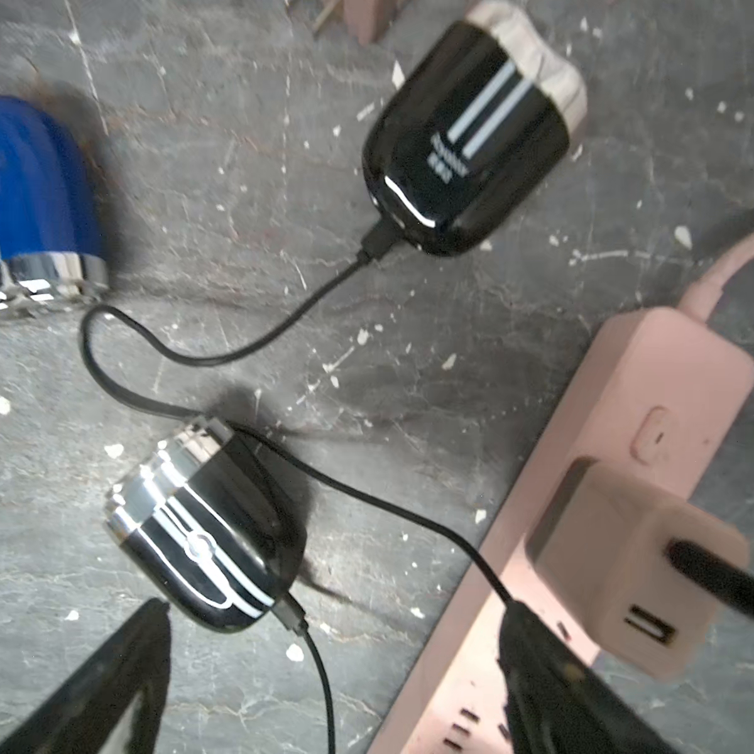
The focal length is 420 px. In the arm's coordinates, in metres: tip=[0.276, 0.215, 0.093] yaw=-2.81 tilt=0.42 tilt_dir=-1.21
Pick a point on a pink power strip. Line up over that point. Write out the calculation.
Pink power strip: at (662, 383)
Where the gripper would land: (346, 497)
Error right in the picture ~ 0.110 m
Error up in the picture ~ 0.048 m
Picture right, in the arm's axes = (cos(yaw), sin(yaw)) = (cos(-2.81), sin(-2.81)) = (-0.946, -0.326)
Picture up, in the arm's axes = (-sin(yaw), cos(yaw)) = (0.326, -0.946)
Move = error right * picture right + error up * picture up = 0.110 * (-0.946, -0.326) + 0.048 * (0.326, -0.946) = (-0.088, -0.081) m
Target = tip + move = (0.276, 0.215) + (-0.088, -0.081) = (0.188, 0.134) m
Distance to move = sqrt((-0.088)**2 + (-0.081)**2) = 0.120 m
Lined up before the move (within 0.02 m)? 0.120 >= 0.02, so no
